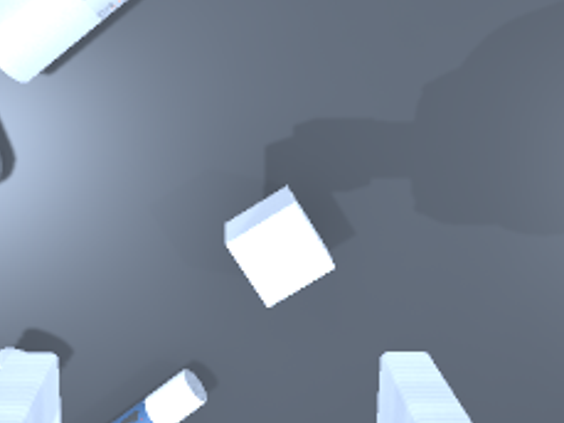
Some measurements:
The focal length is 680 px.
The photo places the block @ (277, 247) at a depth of 22.5 centimetres.
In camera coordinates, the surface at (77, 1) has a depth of 20.1 centimetres.
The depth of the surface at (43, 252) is 24.6 centimetres.
